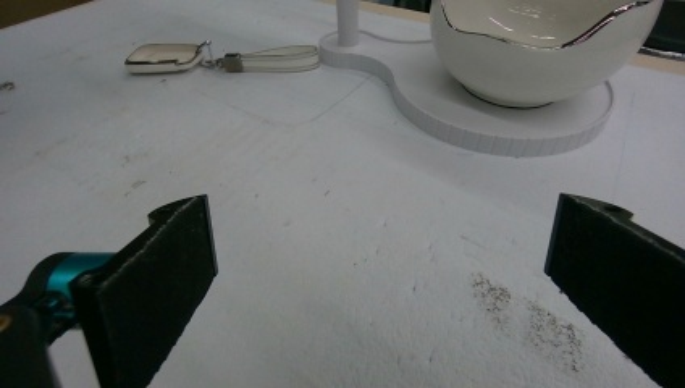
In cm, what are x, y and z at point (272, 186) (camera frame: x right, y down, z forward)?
(-4.4, -0.4, 22.3)

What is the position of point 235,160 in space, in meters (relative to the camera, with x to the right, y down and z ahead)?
(-0.074, -0.023, 0.243)

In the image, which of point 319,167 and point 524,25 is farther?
point 524,25

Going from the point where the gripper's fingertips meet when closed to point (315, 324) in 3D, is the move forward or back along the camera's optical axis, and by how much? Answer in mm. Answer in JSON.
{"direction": "forward", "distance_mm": 47}

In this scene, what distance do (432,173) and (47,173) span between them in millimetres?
263

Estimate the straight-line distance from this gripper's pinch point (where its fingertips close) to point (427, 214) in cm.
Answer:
9.9

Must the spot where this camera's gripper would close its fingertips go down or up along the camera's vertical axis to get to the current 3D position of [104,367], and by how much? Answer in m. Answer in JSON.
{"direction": "down", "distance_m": 0.023}

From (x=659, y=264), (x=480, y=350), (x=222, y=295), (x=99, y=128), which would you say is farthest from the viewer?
(x=99, y=128)

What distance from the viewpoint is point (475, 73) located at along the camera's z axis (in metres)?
0.230

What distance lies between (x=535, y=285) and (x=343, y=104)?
0.191 metres

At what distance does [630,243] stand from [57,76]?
455mm

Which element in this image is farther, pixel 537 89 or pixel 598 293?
pixel 537 89

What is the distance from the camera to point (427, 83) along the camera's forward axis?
0.280m

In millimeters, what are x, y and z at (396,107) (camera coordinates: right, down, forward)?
(44, -69, 280)

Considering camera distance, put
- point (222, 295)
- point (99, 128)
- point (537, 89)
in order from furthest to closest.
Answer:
point (99, 128) > point (537, 89) > point (222, 295)

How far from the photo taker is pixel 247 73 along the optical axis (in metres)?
0.332

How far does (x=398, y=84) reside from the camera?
28.1 centimetres

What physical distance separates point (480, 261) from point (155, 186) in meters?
0.202

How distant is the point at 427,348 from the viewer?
15.0 cm

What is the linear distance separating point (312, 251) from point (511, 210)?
116 millimetres

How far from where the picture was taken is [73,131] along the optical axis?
0.277 meters

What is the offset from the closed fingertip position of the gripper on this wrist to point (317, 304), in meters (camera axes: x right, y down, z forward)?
(-0.020, 0.046, 0.054)

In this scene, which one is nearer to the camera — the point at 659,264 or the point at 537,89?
the point at 659,264

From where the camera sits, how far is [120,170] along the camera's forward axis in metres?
0.241

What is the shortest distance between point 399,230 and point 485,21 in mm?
182

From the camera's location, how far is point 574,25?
249 millimetres

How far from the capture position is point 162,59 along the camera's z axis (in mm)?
334
